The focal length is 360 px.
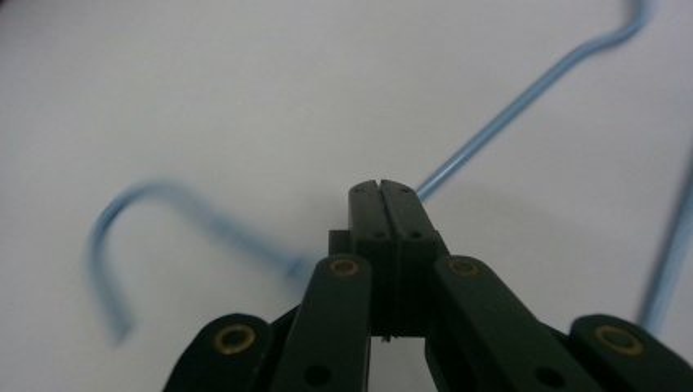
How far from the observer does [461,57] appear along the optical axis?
0.465ft

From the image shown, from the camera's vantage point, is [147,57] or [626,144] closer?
[626,144]

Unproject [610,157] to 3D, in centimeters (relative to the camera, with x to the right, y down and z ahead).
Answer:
(9.5, -1.4, 12.6)

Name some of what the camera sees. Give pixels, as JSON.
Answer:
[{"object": "hanger", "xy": [505, 123]}]

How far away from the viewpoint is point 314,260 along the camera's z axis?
134 mm

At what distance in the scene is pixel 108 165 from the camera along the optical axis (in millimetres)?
155

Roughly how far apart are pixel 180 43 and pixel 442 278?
0.16m

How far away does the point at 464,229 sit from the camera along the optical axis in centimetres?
12.8

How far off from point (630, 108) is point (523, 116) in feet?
0.12

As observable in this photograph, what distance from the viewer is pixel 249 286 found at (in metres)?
0.14

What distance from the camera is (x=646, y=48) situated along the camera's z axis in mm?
132

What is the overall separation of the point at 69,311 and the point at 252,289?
79 millimetres

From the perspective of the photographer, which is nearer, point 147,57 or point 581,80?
point 581,80

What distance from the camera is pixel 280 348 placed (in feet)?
0.19

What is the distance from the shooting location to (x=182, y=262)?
0.14 meters

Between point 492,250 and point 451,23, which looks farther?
point 451,23

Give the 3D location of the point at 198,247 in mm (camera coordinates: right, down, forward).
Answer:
(-59, 21, 142)
